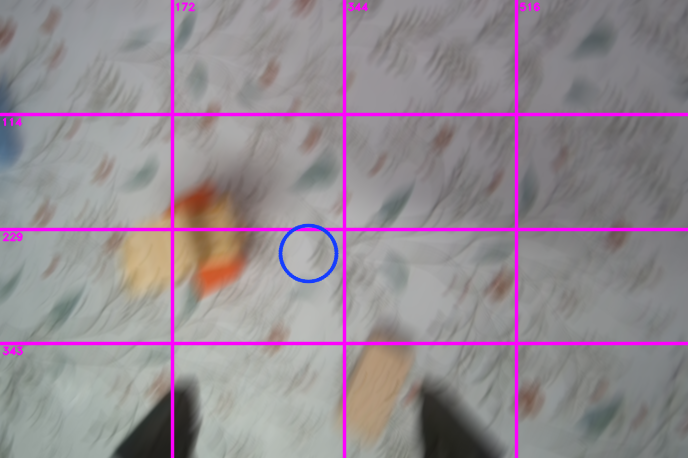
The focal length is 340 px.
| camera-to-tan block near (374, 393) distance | 0.226 meters |
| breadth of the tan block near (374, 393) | 0.033 meters |
